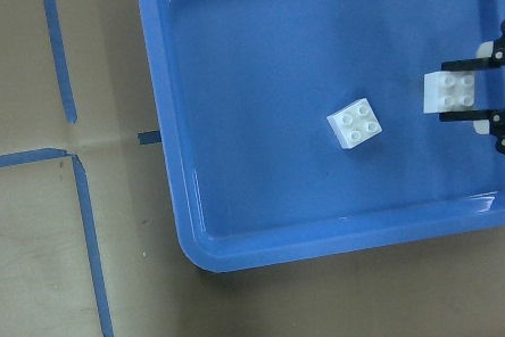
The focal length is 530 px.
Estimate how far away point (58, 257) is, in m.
0.476
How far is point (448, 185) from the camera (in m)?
0.478
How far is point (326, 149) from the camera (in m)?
0.471
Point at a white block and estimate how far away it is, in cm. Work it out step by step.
Position in the image: (354, 125)
Opposite edges: (336, 134), (374, 113)
Size in the image = sqrt((374 - 336)^2 + (134 - 113)^2) = 43 px
True size ≈ 3.6 cm
Distance = focal length * true size / size in the image = 530 * 3.6 / 43 = 44.4 cm
